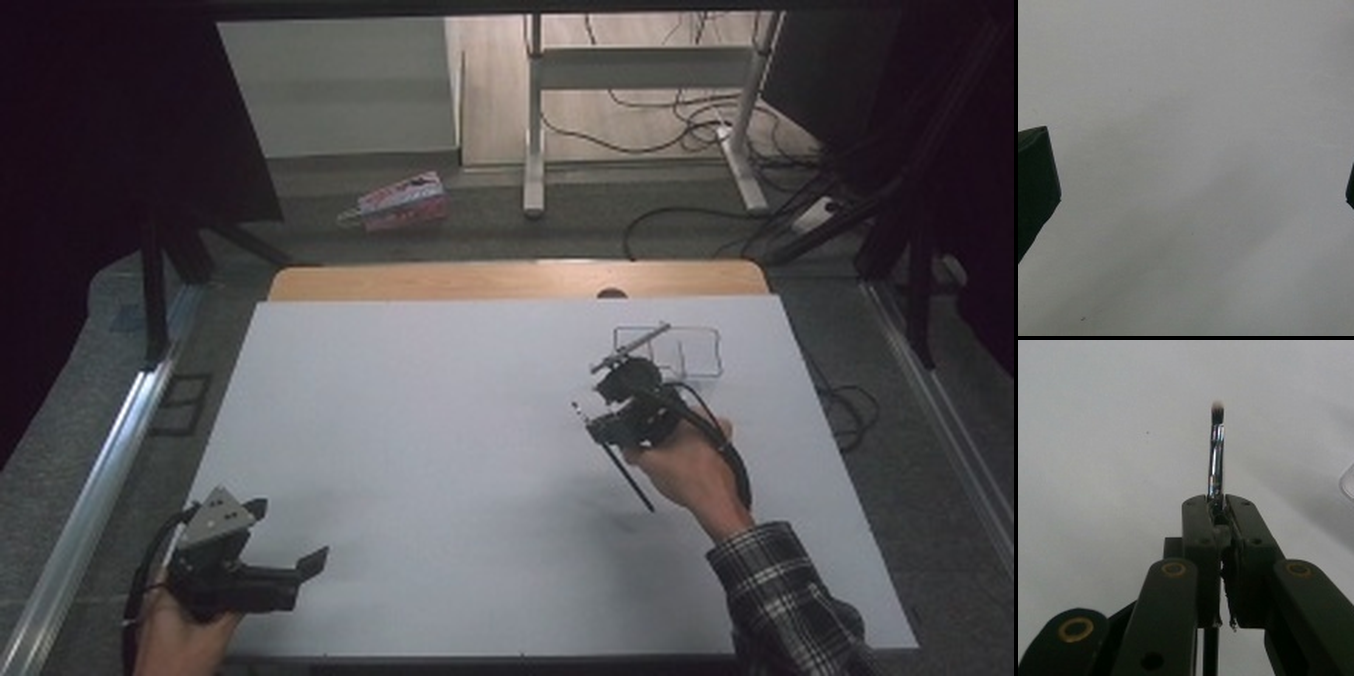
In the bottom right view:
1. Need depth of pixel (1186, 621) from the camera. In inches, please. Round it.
approx. 2 in
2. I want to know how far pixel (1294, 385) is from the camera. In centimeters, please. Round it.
approx. 20 cm
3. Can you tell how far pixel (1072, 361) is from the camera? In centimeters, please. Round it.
approx. 22 cm
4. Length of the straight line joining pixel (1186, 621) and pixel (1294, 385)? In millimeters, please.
approx. 188 mm
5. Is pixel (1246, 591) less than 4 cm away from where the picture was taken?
no
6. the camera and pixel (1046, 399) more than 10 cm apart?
yes
